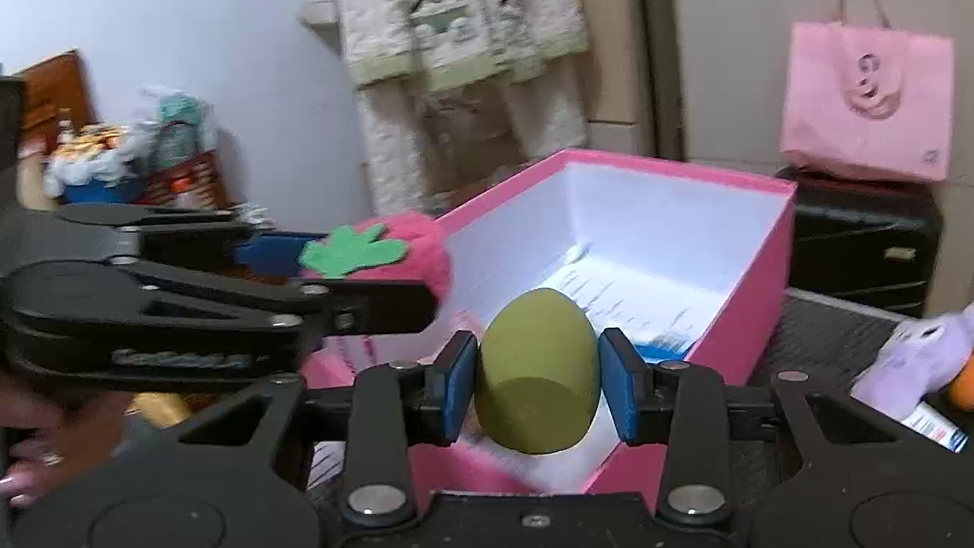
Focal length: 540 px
The breadth of the yellow-green plush ball @ (536, 391) is about 3.0 centimeters.
For the lilac plush toy @ (923, 355) versus the yellow-green plush ball @ (536, 391), closer to the camera is the yellow-green plush ball.
Measured point to point, the yellow-green plush ball @ (536, 391) and the lilac plush toy @ (923, 355) are 26.9 centimeters apart.
